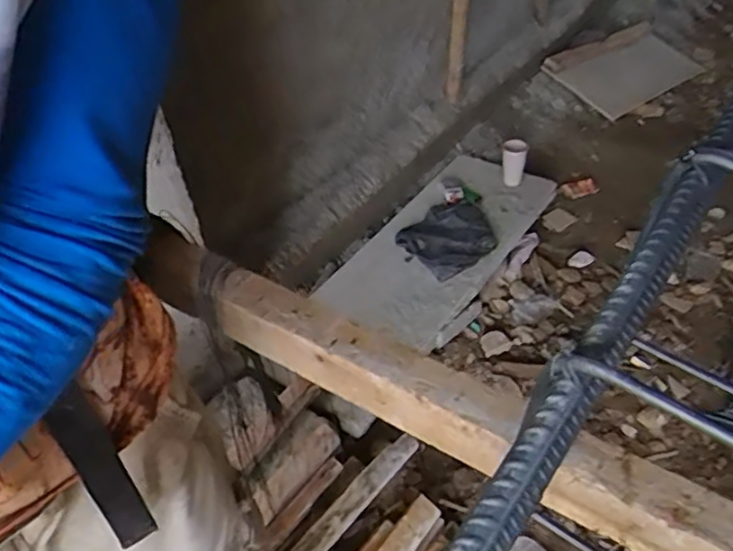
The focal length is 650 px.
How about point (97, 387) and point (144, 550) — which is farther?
point (144, 550)

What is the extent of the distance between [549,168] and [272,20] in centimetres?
108.9

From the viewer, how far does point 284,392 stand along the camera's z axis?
137.6 centimetres

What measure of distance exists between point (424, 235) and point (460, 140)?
2.180 ft

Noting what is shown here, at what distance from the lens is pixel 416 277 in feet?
5.65

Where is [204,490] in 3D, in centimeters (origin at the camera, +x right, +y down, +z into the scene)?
(-12.9, 17.1, 51.8)

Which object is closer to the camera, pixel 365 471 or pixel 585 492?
pixel 585 492

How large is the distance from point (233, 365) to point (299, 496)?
0.37 metres

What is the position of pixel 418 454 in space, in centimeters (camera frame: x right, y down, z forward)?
(11.5, 39.3, 141.7)

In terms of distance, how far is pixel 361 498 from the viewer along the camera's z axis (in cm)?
125.0

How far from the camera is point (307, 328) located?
48.7 centimetres

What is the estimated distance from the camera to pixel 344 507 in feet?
4.01

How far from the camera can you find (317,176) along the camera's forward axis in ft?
6.13

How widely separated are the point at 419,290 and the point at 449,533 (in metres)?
0.64

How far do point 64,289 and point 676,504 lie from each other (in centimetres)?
36.3

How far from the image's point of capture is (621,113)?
242.5cm

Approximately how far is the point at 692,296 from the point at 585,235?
0.36 m

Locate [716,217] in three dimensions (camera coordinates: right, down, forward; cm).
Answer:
(107.0, -17.8, 195.7)

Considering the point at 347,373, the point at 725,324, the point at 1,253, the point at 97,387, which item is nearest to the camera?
the point at 1,253

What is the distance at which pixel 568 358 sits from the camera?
271 mm

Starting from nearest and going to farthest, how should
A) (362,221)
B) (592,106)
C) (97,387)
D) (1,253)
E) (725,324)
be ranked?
(1,253) → (97,387) → (725,324) → (362,221) → (592,106)

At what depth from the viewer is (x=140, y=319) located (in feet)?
1.40
